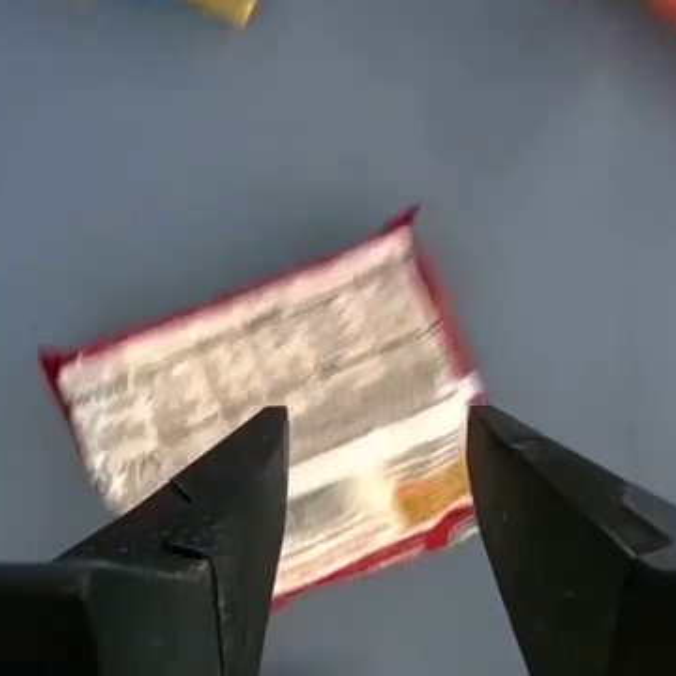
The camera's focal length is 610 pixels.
distance left right from fingers to the red-wrapped Maruchan packet at (331,340)? (in cm) Leave out the unit. Count right as positive. Answer: -1.1
How far ahead along the tool axis is the red-wrapped Maruchan packet at (331,340) from the TCP? (in cm) Leave out the unit. Answer: 8.2
